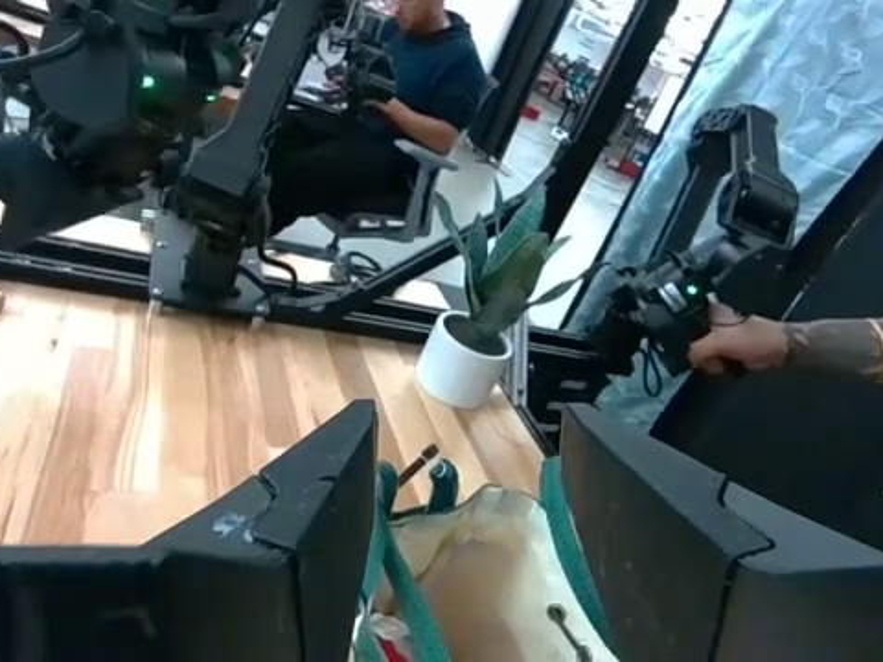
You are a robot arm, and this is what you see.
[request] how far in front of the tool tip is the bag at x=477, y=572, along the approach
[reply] 7.5 inches more.
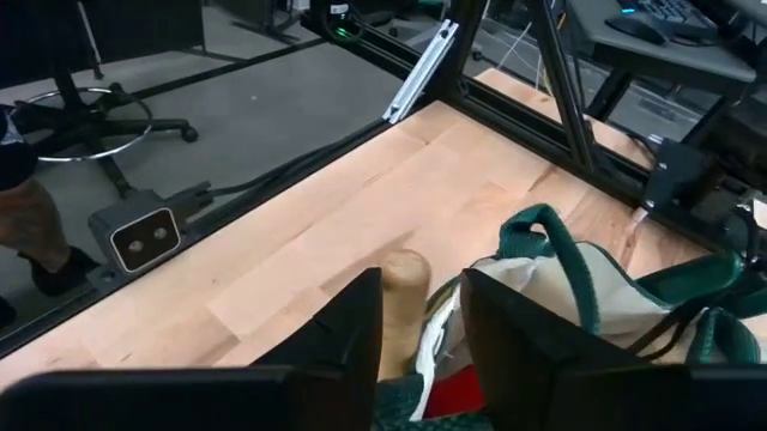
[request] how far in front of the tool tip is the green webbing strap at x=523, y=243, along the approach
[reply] 2.4 inches more.
